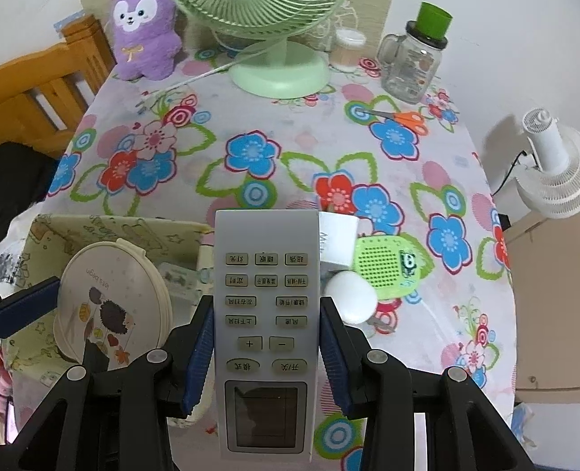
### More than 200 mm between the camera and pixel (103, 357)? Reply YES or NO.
NO

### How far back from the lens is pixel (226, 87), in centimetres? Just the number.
39.8

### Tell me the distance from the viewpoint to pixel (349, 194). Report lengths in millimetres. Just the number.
336

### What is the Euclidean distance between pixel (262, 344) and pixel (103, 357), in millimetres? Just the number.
85

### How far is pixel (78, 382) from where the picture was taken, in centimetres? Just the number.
5.4

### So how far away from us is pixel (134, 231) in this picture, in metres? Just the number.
0.204

